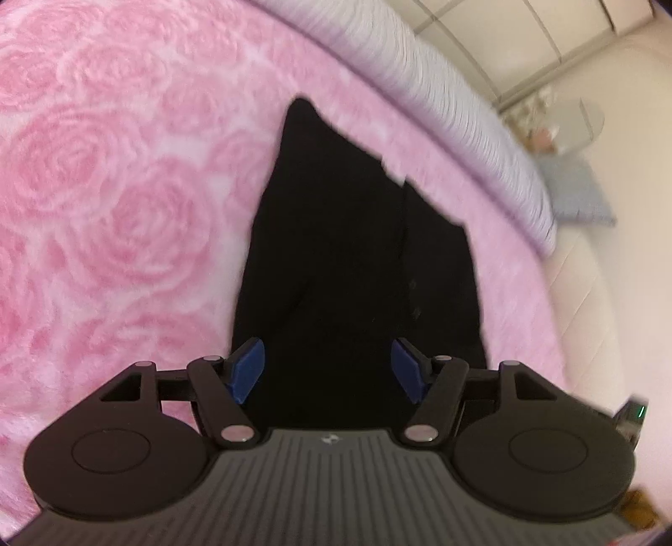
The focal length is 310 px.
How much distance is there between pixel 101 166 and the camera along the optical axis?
0.624 ft

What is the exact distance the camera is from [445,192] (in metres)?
0.64

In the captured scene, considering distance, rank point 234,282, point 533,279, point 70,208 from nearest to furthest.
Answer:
point 70,208 < point 234,282 < point 533,279

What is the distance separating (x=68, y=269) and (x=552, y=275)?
1.43m

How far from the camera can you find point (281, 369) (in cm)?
22.3

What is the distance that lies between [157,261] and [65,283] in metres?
0.07

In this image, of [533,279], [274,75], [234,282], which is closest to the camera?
[234,282]

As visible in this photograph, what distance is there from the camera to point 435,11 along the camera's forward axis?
4.436 feet

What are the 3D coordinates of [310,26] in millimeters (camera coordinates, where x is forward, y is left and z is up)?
(509, 44, 507)

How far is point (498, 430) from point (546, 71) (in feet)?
8.37

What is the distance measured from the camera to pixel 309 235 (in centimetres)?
29.9

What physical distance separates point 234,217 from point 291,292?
0.280 ft

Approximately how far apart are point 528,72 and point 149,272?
249.3 cm

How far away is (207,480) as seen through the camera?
4.4 cm

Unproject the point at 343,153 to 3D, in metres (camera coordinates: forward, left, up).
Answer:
(0.415, -0.018, 0.159)

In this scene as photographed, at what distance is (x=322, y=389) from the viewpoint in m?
0.23

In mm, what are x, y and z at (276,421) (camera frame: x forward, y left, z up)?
(203, 40, -113)

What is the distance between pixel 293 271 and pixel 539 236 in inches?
45.48

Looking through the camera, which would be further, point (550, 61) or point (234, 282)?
point (550, 61)

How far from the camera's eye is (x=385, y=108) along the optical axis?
618 mm

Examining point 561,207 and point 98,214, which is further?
point 561,207

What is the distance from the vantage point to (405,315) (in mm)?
346

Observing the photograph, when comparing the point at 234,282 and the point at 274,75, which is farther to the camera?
the point at 274,75
